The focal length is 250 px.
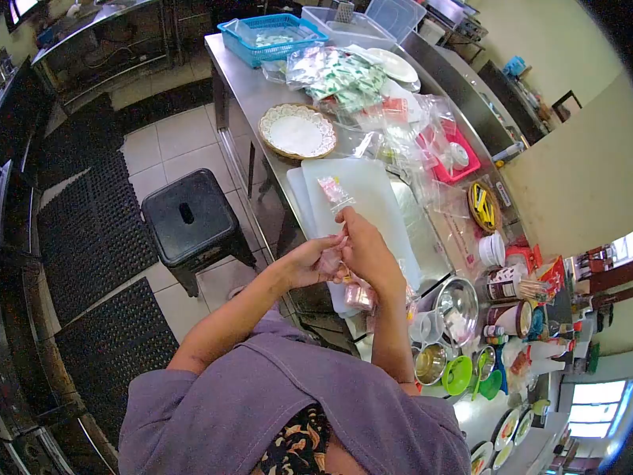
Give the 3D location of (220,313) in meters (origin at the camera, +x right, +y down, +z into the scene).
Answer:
(-0.135, 0.108, 0.318)

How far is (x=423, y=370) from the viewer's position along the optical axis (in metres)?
0.518

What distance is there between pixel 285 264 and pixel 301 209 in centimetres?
20.7

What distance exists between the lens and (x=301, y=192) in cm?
54.0

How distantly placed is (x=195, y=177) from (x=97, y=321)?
115.7cm

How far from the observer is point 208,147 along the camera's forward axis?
1.559 metres

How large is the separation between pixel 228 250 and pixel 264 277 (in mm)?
536

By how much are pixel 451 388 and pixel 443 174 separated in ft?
2.080

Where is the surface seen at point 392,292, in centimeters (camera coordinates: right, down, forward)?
(10.4, 7.4, 31.8)

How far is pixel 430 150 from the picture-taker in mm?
673

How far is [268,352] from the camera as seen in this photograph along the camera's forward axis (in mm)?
247

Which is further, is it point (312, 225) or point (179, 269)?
point (179, 269)

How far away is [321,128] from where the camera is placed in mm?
623

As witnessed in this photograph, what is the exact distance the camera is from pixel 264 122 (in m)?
0.567

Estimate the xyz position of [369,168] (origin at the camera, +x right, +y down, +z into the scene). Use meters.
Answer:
(0.137, -0.173, 0.593)

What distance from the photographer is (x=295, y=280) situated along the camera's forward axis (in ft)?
1.192

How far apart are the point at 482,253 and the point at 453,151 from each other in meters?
0.358

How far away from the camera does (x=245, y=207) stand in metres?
1.346

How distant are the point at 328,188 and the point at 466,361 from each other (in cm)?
60.7
